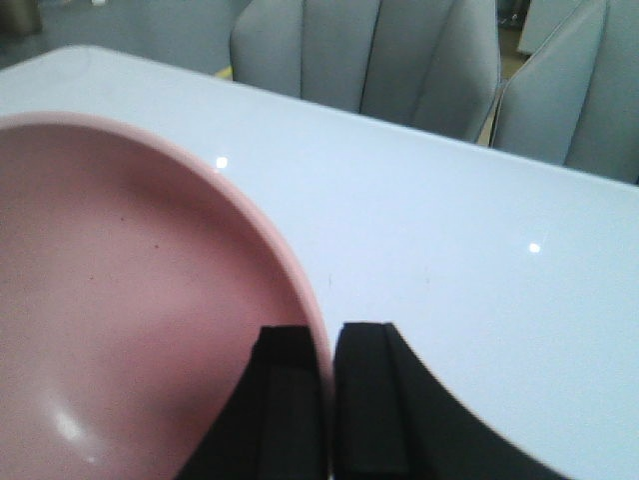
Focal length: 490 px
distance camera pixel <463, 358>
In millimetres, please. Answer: 378mm
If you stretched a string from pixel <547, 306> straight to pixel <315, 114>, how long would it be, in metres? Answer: 0.389m
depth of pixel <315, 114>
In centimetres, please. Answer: 67.3cm
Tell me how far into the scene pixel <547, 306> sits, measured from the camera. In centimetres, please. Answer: 42.4cm
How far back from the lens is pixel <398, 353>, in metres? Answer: 0.097m
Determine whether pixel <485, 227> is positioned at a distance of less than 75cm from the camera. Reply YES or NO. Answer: YES
